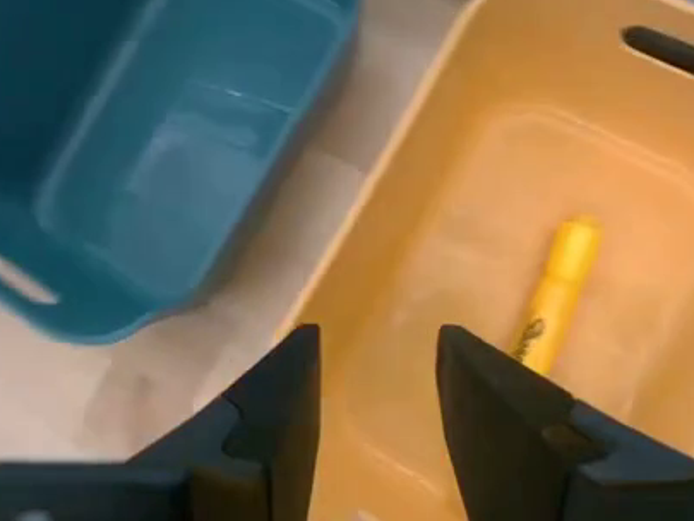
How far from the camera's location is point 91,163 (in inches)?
11.26

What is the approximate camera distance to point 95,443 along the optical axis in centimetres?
27.0

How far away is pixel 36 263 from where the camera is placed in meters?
0.246

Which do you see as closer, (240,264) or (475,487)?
(475,487)

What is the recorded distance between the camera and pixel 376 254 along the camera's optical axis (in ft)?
0.742

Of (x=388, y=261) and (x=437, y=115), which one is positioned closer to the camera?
(x=437, y=115)

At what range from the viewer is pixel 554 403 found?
73 mm

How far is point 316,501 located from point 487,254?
129 mm

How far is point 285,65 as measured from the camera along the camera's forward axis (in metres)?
0.277

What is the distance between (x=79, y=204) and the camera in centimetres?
28.4

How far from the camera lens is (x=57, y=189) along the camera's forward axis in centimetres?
28.6

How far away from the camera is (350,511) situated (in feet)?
0.640

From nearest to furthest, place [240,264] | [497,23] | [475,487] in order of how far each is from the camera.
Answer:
[475,487] → [497,23] → [240,264]

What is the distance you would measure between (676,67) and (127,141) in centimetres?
24.7

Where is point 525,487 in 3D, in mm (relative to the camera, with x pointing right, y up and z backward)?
(22, -29, -70)

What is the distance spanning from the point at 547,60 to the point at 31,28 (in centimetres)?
22.9

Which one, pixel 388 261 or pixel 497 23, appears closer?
pixel 497 23

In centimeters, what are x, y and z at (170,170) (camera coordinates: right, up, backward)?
(-9.0, 4.6, -28.0)

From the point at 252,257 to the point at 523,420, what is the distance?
21.5 centimetres

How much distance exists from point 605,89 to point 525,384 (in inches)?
7.71

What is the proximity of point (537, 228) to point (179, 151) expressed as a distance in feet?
0.583

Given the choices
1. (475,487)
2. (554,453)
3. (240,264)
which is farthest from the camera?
(240,264)

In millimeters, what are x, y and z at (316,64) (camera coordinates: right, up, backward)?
(-15, 97, -274)
